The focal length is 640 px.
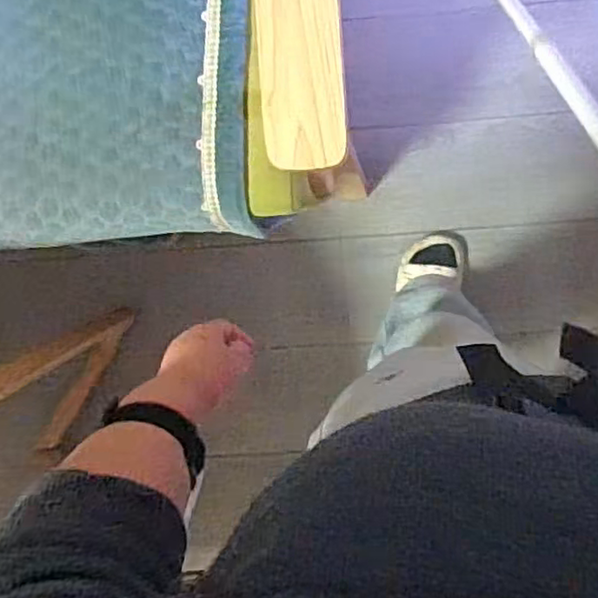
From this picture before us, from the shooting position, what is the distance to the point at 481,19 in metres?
1.06

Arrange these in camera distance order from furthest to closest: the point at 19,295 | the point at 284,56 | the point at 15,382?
the point at 19,295 > the point at 15,382 > the point at 284,56

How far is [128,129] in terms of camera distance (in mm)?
817

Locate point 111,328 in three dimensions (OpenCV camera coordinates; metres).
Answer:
(-0.323, 0.041, 1.207)

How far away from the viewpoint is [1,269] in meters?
1.25

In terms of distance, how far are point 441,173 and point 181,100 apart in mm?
553

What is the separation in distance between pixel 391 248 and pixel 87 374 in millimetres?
590

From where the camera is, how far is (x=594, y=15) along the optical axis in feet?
3.43

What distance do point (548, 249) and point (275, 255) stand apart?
0.51 metres

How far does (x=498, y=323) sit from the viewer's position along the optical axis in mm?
1186

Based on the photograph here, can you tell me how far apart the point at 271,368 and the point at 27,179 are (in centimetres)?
56.6

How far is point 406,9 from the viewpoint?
3.487ft

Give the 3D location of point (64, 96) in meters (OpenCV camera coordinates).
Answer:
(-0.295, -0.267, 0.839)

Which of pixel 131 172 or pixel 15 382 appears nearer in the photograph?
pixel 131 172

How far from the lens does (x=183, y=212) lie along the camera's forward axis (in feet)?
2.71

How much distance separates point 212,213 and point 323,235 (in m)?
0.39

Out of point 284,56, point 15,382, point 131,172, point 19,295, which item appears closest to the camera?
point 284,56

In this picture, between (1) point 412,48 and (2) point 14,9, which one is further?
(1) point 412,48

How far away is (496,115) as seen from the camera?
1118mm

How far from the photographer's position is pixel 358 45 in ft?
3.52

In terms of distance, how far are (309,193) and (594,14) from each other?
678 mm

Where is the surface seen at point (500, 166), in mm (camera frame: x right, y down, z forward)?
(383, -254, 1141)
